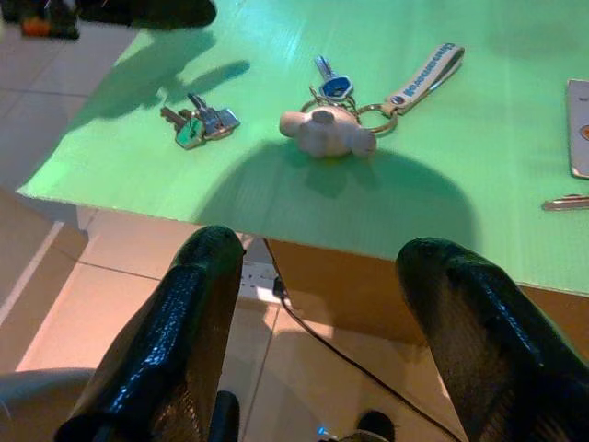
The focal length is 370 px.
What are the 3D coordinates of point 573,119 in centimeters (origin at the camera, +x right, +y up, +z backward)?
(16.0, 5.6, -20.8)

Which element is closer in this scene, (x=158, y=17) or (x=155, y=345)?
(x=155, y=345)

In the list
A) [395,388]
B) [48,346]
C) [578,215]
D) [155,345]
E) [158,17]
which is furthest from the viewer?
[48,346]

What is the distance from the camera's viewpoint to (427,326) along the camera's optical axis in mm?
90

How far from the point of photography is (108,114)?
26.4 centimetres

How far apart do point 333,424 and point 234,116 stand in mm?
608

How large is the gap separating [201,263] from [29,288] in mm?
927

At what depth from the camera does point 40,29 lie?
0.629 ft

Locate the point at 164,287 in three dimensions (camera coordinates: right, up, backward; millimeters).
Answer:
(-23, -13, -66)

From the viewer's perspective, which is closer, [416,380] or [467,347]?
[467,347]

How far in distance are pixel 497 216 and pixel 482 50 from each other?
13.5 centimetres

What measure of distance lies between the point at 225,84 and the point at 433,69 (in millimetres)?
142

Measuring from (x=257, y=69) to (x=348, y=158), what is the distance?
0.111 m

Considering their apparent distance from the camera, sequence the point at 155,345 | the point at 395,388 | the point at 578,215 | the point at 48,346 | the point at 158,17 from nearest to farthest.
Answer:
the point at 155,345 → the point at 578,215 → the point at 158,17 → the point at 395,388 → the point at 48,346

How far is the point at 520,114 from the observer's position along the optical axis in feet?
0.707

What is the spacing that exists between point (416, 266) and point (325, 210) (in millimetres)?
106

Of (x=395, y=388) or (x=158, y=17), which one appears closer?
(x=158, y=17)

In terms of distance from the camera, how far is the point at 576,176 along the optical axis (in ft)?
0.620

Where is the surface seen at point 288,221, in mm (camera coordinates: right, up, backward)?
(-3, -3, -195)

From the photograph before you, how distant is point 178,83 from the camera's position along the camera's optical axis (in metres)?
0.273

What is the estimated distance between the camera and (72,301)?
0.845 metres

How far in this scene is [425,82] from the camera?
0.230 m

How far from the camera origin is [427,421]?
0.629 metres
